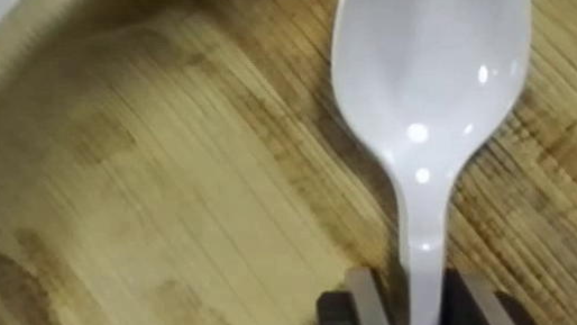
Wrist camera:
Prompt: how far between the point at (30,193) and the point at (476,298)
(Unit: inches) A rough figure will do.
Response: 4 in.

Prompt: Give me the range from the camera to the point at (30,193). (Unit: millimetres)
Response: 162 mm.

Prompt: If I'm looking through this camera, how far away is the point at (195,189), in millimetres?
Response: 166 mm.

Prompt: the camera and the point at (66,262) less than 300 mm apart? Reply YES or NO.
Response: YES.

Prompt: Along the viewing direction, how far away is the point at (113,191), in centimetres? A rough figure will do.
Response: 17 cm.

